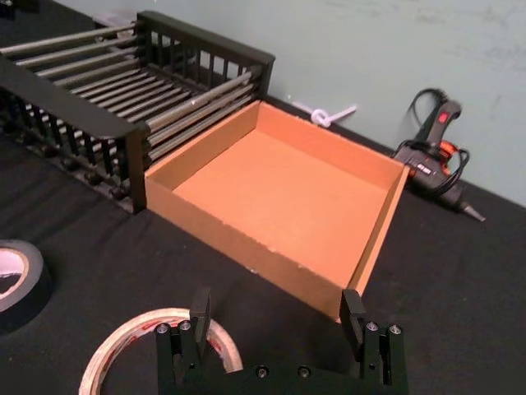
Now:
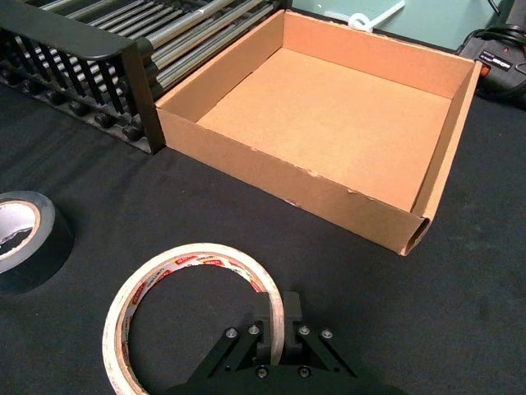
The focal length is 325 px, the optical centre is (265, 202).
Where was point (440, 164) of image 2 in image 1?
[371, 249]
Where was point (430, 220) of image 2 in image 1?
[359, 294]
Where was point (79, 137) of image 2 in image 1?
[66, 191]
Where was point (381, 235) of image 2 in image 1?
[323, 304]
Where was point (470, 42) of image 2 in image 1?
[402, 149]
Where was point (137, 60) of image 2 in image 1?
[137, 141]
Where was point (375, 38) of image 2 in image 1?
[331, 136]
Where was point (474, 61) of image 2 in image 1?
[404, 165]
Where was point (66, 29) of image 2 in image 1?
[80, 109]
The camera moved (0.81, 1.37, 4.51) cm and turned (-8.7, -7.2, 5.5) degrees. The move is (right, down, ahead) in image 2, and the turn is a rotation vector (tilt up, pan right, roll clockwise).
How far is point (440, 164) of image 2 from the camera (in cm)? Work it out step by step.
In image 1: (371, 249)
Lens distortion: small
Corrected for the turn = (371, 249) rotated by (8.7, 7.2, -5.5) degrees = (419, 188)
Disparity in y = 188 - 164 = 24 px
Pixels from centre = 188 - 202 = -14 px
Depth = (focal length * move down - pixels from centre * move ahead) / disparity = (325 * 1.37 - (-14) * 4.51) / 24 = (445.25 - (-63.14)) / 24 = 508.39 / 24 = 21.2 cm
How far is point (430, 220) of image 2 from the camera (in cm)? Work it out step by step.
In image 1: (359, 294)
Lens distortion: small
Corrected for the turn = (359, 294) rotated by (8.7, 7.2, -5.5) degrees = (408, 234)
Disparity in x = 408 - 430 = -22 px
Pixels from centre = 408 - 265 = 143 px
Depth = (focal length * move right - pixels from centre * move ahead) / disparity = (325 * 0.81 - 143 * 4.51) / (-22) = (263.25 - 644.93) / (-22) = -381.68 / (-22) = 17.3 cm
